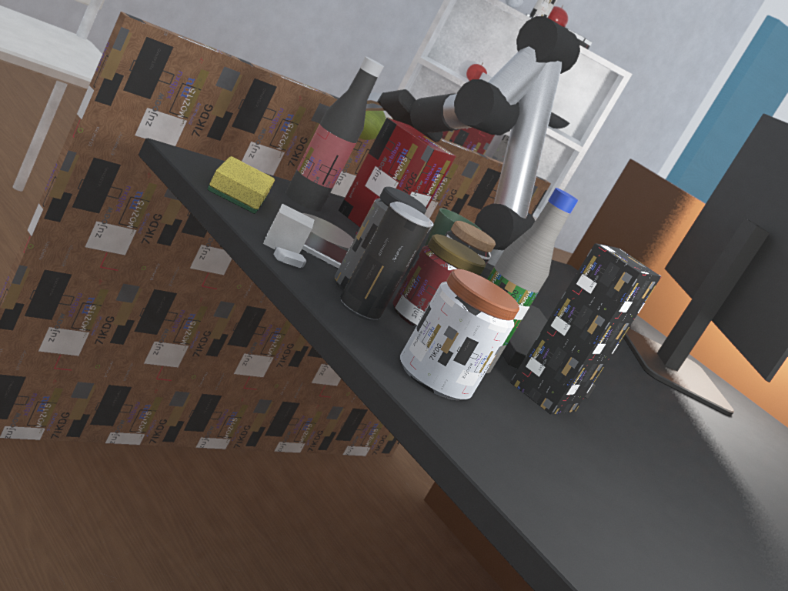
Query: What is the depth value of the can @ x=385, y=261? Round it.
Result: 114 cm
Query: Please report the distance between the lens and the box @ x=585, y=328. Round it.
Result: 117 cm
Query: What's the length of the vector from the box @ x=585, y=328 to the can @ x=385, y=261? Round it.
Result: 25 cm
